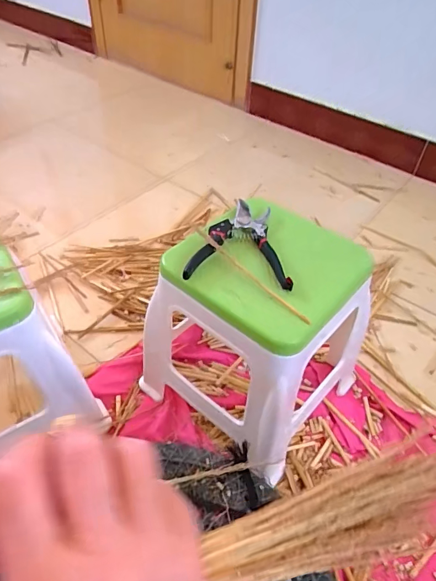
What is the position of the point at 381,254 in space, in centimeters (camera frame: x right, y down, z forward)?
(42.4, -9.4, 108.8)

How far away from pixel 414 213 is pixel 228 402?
2.676ft

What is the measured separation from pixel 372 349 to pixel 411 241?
395 mm

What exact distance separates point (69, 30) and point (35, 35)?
192mm

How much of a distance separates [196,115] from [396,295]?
1.008 m

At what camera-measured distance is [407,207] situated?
1224 millimetres

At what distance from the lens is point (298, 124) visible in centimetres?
149.6

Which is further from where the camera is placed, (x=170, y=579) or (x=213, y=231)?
(x=213, y=231)

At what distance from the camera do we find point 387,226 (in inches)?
46.24

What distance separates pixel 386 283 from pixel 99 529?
988 mm

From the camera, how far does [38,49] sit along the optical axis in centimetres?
218.5

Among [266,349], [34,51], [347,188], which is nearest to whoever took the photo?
[266,349]

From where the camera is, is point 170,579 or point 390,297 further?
point 390,297

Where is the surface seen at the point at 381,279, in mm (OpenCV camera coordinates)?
(404, -28, 1036)

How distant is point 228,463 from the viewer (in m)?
0.489

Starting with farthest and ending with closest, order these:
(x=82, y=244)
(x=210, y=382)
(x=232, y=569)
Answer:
(x=82, y=244)
(x=210, y=382)
(x=232, y=569)

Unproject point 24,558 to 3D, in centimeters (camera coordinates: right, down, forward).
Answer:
(-6.7, 9.3, 14.5)

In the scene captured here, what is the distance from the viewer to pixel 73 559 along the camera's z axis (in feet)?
0.484

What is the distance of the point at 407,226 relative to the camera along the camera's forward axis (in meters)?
1.177

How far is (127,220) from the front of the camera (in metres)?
1.248

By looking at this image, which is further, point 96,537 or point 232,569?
point 232,569

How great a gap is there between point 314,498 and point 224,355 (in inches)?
21.11

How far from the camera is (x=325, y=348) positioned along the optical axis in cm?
87.8
